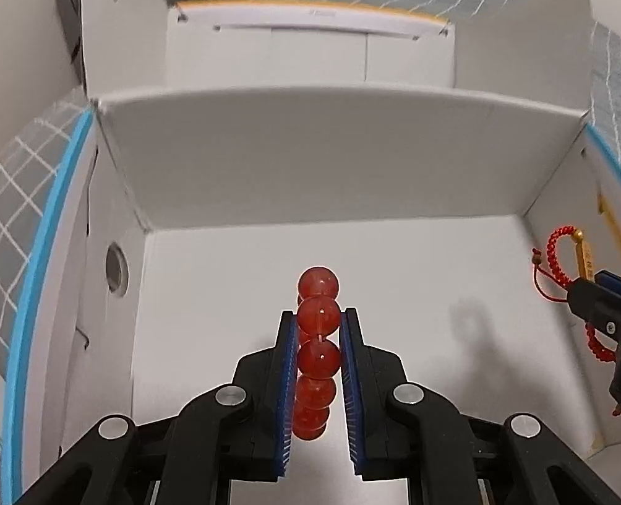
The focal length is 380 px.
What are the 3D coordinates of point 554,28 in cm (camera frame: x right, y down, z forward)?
(20.6, -18.6, 23.0)

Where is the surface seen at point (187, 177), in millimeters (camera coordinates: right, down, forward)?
(-78, -47, 229)

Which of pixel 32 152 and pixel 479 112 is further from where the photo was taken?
pixel 32 152

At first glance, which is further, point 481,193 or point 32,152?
point 32,152

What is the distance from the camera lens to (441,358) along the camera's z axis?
0.769 feet

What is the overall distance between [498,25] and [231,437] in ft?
1.366

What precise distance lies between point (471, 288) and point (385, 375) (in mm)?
206

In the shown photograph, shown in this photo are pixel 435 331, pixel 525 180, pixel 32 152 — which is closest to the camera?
pixel 435 331

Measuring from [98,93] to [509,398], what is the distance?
1.047 ft

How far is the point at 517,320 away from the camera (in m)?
0.252

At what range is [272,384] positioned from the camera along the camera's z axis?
82mm

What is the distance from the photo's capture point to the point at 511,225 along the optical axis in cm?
30.1

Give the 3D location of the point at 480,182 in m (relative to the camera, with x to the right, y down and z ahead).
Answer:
(0.130, -0.052, 0.266)

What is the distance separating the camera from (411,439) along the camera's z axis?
67 mm

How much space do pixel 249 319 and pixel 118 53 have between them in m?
0.199

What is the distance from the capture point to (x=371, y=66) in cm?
39.4

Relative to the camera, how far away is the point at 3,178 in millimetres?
292

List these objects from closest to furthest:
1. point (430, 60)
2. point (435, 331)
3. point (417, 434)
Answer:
point (417, 434) < point (435, 331) < point (430, 60)

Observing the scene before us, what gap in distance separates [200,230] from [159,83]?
0.176m

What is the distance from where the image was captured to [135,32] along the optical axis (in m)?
0.237

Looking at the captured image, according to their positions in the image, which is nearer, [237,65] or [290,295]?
[290,295]

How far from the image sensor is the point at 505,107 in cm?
20.6

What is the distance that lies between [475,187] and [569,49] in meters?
0.146
